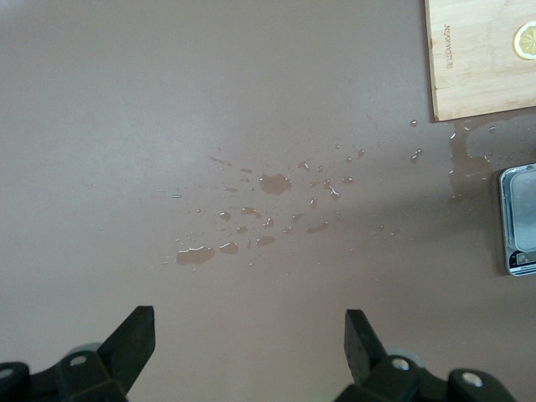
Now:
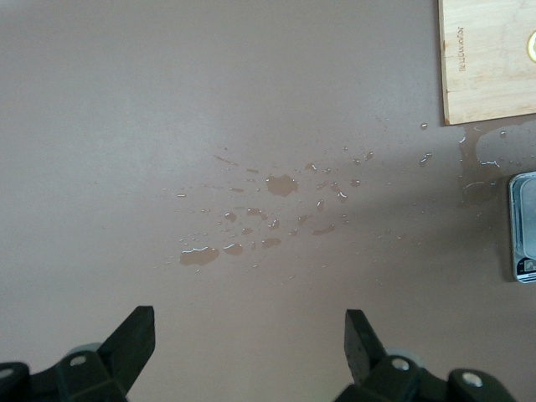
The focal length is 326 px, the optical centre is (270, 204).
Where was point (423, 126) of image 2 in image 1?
[413, 123]
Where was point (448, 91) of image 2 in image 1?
[436, 88]
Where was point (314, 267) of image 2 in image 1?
[309, 264]
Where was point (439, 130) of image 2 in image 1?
[429, 126]
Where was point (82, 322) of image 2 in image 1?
[81, 323]
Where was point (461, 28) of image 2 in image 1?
[447, 26]
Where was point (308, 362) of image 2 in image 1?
[305, 358]
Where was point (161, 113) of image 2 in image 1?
[155, 115]
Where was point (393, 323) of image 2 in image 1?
[388, 319]
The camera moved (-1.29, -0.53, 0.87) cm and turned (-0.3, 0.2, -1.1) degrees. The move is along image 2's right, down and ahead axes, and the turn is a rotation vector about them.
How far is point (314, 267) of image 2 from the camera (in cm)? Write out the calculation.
Same point in image 1: (309, 264)
Lens distortion: small
With the camera's turn undone = (309, 264) rotated by (0.3, -0.2, 1.1) degrees = (307, 263)
Shift in x = 307 − 314 = -7 px, too small to triangulate
Estimated depth ≈ 60.4 cm
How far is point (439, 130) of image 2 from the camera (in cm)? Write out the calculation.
Same point in image 1: (429, 126)
Lens distortion: small
With the camera's turn undone = (429, 126) rotated by (0.3, -0.2, 1.1) degrees = (429, 127)
Shift in x = 429 − 439 = -10 px
Pixels from centre = 429 − 270 = 159 px
Depth = (focal length × move right − pixels from centre × move ahead) ÷ shift = (326 × (-1.29) − 159 × 0.87) ÷ (-10) = (-420.54 − 138.33) ÷ (-10) = -558.87 ÷ (-10) = 55.9 cm
